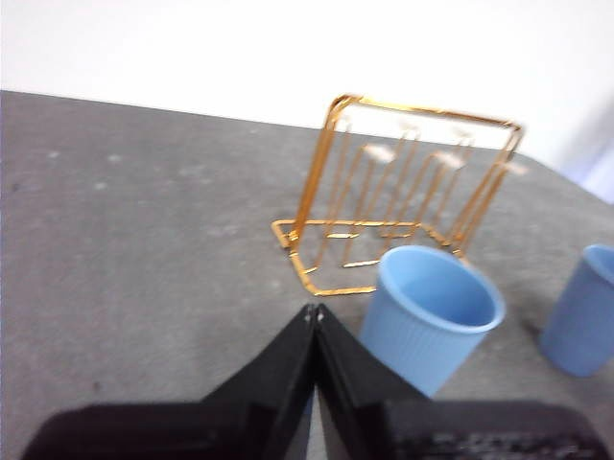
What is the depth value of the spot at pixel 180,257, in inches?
I'd say 16.3 inches.

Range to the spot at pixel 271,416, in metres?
Roughly 0.072 metres from the viewpoint.

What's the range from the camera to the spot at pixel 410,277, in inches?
Maybe 12.8 inches.

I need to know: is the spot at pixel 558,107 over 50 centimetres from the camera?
yes

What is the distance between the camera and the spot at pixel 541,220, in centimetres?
It's 75.0 centimetres away.

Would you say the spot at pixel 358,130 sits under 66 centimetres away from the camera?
no

